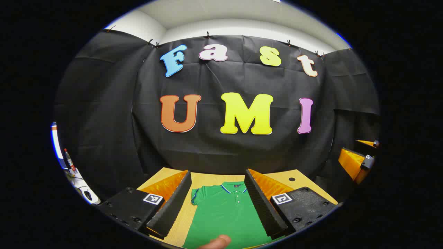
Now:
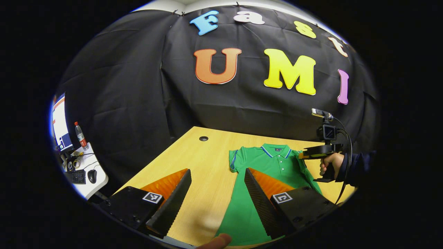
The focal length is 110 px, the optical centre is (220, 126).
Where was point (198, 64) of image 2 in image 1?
[163, 112]
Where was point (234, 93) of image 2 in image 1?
[195, 141]
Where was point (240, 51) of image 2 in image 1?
[200, 97]
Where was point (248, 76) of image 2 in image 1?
[207, 124]
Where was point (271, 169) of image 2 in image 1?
[227, 202]
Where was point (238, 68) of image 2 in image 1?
[198, 117]
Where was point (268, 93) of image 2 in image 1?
[224, 139]
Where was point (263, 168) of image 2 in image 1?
[220, 205]
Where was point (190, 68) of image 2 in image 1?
[156, 115]
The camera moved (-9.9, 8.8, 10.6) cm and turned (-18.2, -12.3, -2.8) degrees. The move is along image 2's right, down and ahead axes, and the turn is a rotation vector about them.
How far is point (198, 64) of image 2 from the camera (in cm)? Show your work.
In image 1: (163, 112)
Lens distortion: too large to triangulate
Depth by eye: about 60.3 cm
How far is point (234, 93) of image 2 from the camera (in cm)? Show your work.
In image 1: (195, 141)
Lens distortion: too large to triangulate
Depth by eye: about 62.7 cm
